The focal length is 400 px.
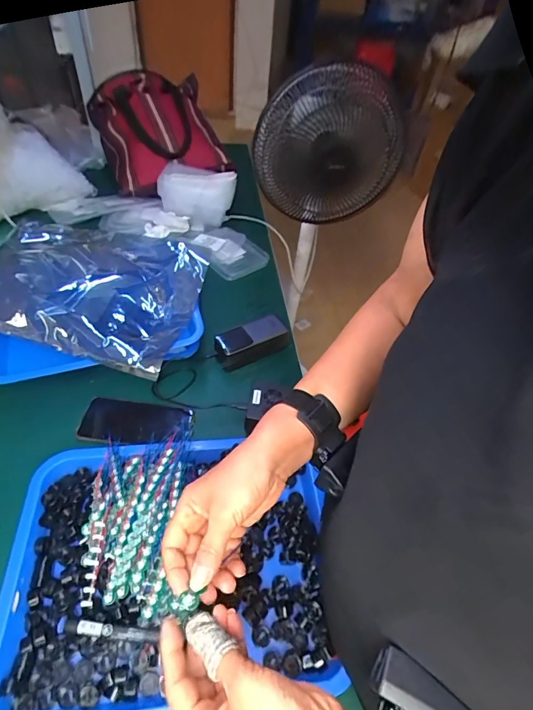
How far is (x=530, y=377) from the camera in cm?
17.8

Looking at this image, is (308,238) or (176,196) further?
(308,238)

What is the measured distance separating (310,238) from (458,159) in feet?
2.609

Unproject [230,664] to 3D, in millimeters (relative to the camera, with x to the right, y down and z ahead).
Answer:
(-24, 205, 268)

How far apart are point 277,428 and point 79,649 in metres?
0.333

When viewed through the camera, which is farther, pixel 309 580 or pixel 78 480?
pixel 78 480

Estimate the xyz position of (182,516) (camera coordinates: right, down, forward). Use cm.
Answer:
(-7.2, 13.8, 34.4)

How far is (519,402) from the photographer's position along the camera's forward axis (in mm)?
180

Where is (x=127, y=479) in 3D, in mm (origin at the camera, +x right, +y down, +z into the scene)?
(-182, 163, 527)

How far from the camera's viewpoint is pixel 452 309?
259mm

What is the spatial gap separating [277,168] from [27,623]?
79.1 cm

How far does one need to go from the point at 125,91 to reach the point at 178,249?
0.420 meters

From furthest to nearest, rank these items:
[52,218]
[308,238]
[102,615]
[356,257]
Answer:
[356,257] > [308,238] > [52,218] > [102,615]

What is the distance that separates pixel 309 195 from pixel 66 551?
72.6cm

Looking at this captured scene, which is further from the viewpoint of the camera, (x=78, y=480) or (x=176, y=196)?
(x=176, y=196)

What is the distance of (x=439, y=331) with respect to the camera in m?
0.266

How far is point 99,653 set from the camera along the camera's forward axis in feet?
1.410

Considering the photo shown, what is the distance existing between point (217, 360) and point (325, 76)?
548mm

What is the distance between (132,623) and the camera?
1.459 feet

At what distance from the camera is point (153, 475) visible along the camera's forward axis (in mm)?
516

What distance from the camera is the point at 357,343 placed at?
0.394 metres

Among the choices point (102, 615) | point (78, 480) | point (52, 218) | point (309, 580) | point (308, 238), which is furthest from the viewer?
point (308, 238)

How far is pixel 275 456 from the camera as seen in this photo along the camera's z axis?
1.171ft
